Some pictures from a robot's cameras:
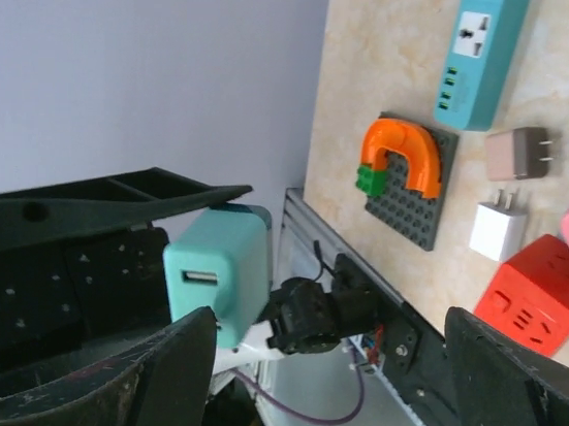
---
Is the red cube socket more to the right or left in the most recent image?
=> Right
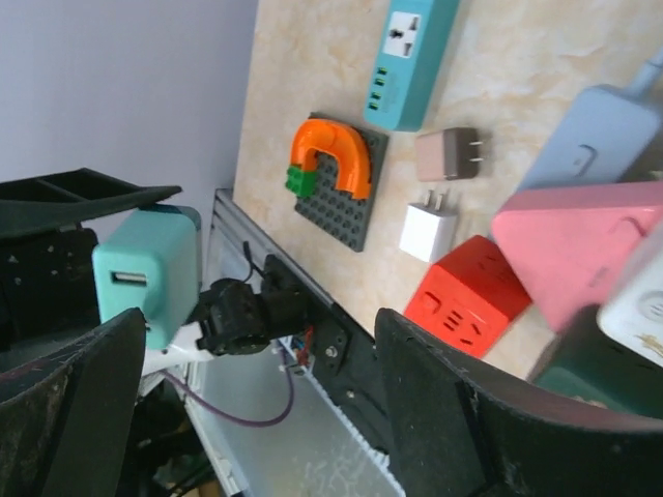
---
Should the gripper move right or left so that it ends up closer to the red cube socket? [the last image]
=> Right
